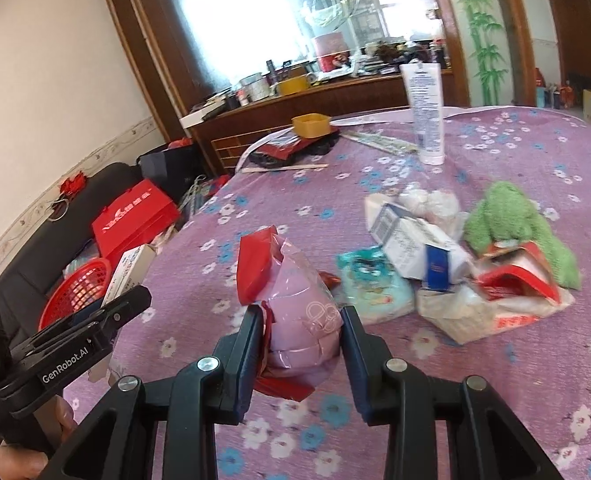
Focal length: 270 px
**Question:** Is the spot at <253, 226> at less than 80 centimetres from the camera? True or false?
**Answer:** True

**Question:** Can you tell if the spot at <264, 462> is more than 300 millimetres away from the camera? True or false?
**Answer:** False

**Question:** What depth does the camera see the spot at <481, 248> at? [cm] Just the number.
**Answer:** 21.6

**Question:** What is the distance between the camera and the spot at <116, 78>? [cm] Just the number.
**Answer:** 120.8

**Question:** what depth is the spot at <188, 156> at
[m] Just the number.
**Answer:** 1.241

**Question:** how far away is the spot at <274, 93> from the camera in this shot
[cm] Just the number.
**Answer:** 99.6

